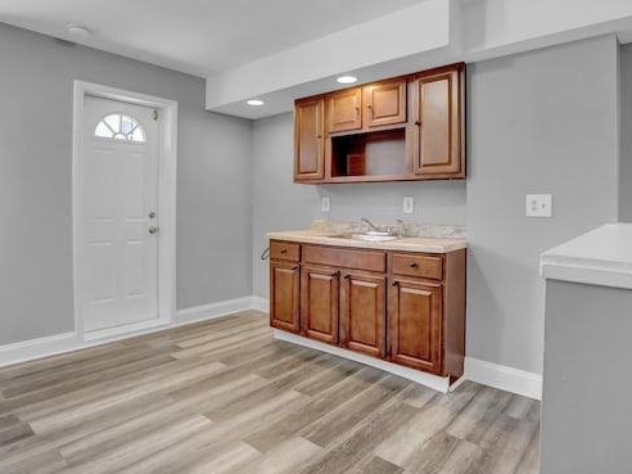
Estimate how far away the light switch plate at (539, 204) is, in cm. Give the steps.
Edges: (525, 205), (552, 205)
Actual span ≈ 16.6 cm
Span in the image = 552 - 525 = 27 px
Focal length ≈ 410 px
Distance from the camera = focal length · actual span / span in the image = 410 · 16.6 / 27 = 252.1 cm
